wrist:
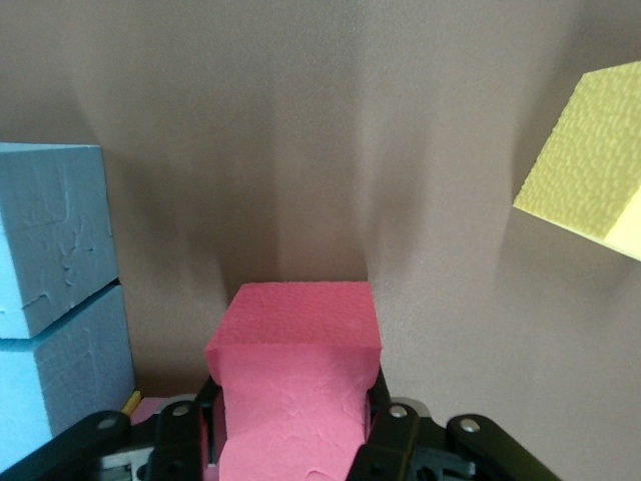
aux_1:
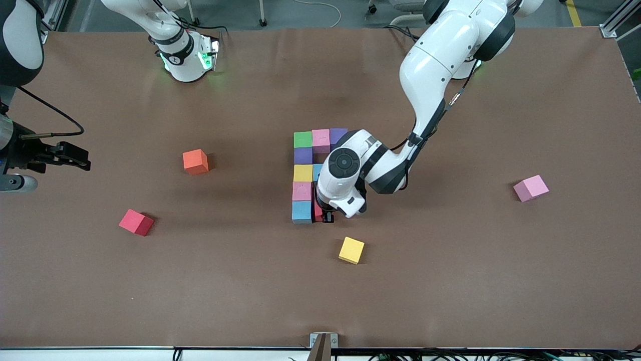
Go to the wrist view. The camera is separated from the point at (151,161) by 0.169 metres.
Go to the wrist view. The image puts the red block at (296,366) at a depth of 0.129 metres.
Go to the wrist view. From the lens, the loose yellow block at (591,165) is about 0.134 metres away.
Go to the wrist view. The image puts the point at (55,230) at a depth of 0.140 metres.
